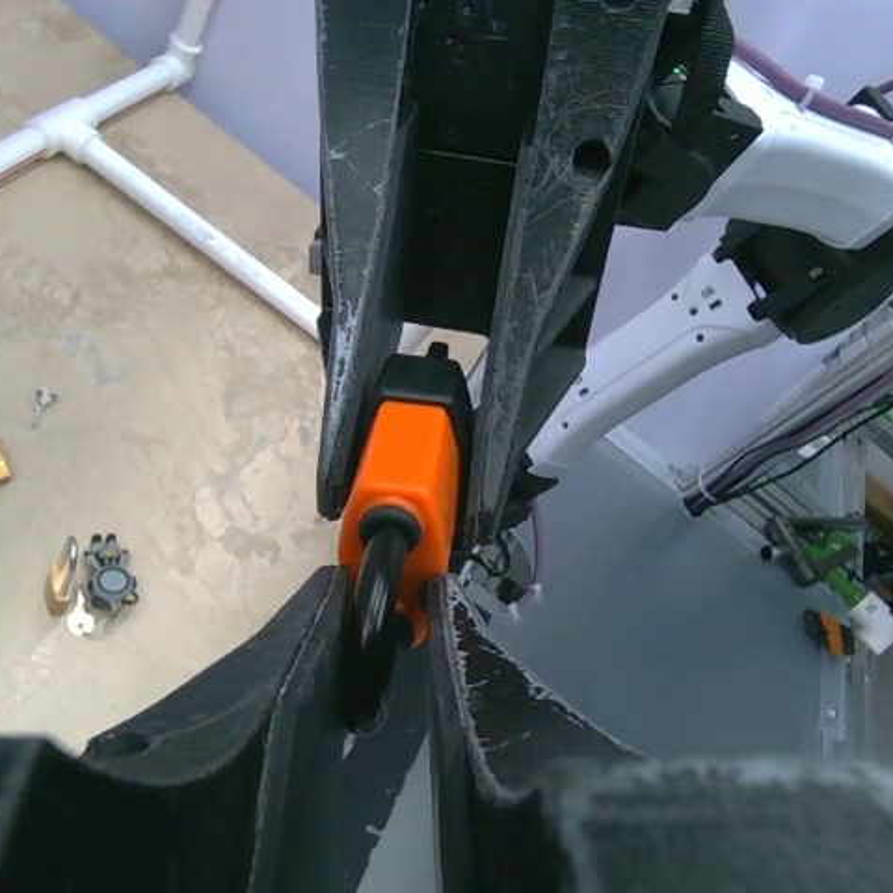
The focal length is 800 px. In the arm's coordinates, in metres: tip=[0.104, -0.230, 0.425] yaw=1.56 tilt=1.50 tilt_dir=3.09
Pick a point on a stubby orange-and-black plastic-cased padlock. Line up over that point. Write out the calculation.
Stubby orange-and-black plastic-cased padlock: pixel (410, 482)
Where the gripper would land: (388, 584)
Offset right in the image ≈ -0.005 m (measured in the arm's xy plane; from this camera angle, the point appears right of the landing spot)
Offset up in the image ≈ 0.011 m
Image right, in the arm's axes = (cos(yaw), sin(yaw)) = (cos(1.56), sin(1.56)) = (0.011, 1.000)
Image up, in the arm's axes = (-sin(yaw), cos(yaw)) = (-1.000, 0.011)
Move = offset right × image right + offset up × image up = -0.005 × (0.011, 1.000) + 0.011 × (-1.000, 0.011) = (-0.011, -0.005) m
Target = tip + move = (0.104, -0.230) + (-0.011, -0.005) = (0.093, -0.235) m
Length of the move = √((-0.011)² + (-0.005)²) = 0.012 m
Lined up already (within 0.02 m)? 0.012 < 0.02, so yes
